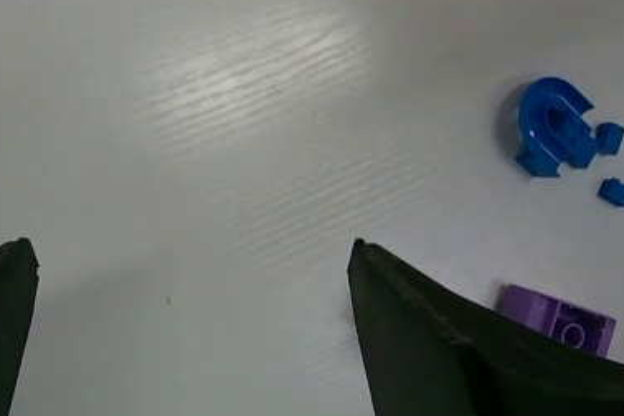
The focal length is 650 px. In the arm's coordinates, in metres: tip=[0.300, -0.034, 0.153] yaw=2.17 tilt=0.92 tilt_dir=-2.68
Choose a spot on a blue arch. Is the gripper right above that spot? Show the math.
Blue arch: at (552, 126)
Spot straight below the gripper: (144, 230)
Error right in the picture ≈ 0.206 m
Error up in the picture ≈ 0.050 m
Picture right, in the arm's axes = (cos(yaw), sin(yaw)) = (cos(2.17), sin(2.17)) = (-0.564, 0.826)
Picture up, in the arm's axes = (-sin(yaw), cos(yaw)) = (-0.826, -0.564)
Move = error right × picture right + error up × picture up = 0.206 × (-0.564, 0.826) + 0.050 × (-0.826, -0.564) = (-0.157, 0.142) m
Target = tip + move = (0.300, -0.034) + (-0.157, 0.142) = (0.143, 0.108) m
Length of the move = √((-0.157)² + 0.142²) = 0.212 m
Lined up (within 0.02 m)? 0.212 ≥ 0.02, so no
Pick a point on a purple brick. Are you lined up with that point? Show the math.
Purple brick: at (558, 316)
Spot straight below the gripper: (144, 230)
Error right in the picture ≈ 0.205 m
Error up in the picture ≈ -0.047 m
Picture right, in the arm's axes = (cos(yaw), sin(yaw)) = (cos(2.17), sin(2.17)) = (-0.564, 0.826)
Picture up, in the arm's axes = (-sin(yaw), cos(yaw)) = (-0.826, -0.564)
Move = error right × picture right + error up × picture up = 0.205 × (-0.564, 0.826) + (-0.047) × (-0.826, -0.564) = (-0.077, 0.196) m
Target = tip + move = (0.300, -0.034) + (-0.077, 0.196) = (0.223, 0.162) m
Length of the move = √((-0.077)² + 0.196²) = 0.211 m
Lined up (within 0.02 m)? 0.211 ≥ 0.02, so no
